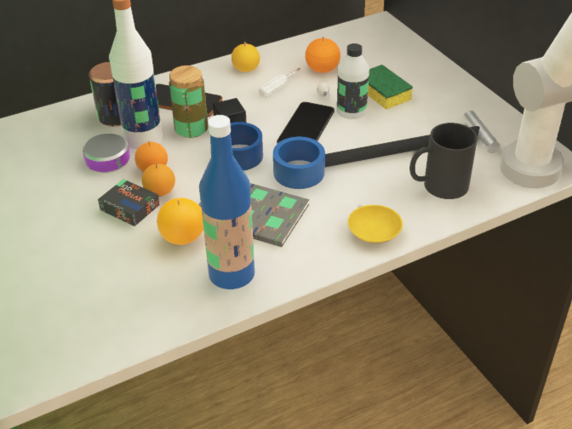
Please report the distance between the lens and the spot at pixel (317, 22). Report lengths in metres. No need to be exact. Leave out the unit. 2.1
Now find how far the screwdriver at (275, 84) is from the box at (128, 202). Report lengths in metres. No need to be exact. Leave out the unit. 0.5
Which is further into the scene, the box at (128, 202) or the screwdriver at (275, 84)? screwdriver
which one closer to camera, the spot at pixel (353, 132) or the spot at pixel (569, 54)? spot at pixel (569, 54)
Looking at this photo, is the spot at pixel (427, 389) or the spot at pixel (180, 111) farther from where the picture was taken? spot at pixel (427, 389)
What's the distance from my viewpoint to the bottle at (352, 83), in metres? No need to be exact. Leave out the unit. 1.6
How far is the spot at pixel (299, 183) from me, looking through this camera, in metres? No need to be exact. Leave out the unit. 1.5
